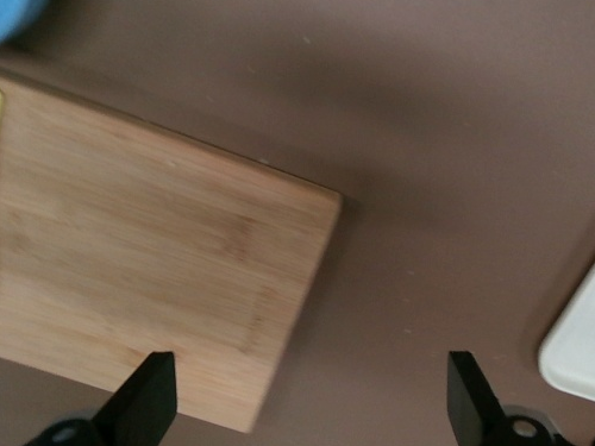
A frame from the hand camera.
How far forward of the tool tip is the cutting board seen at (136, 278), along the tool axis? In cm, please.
The cutting board: 17.7 cm.
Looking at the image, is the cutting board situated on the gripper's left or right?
Should be left.
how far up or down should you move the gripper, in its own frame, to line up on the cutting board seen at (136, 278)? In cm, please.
The gripper should go 2.2 cm down.
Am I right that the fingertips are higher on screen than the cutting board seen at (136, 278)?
No.
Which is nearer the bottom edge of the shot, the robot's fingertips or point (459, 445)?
Point (459, 445) is closer to the bottom edge than the robot's fingertips.
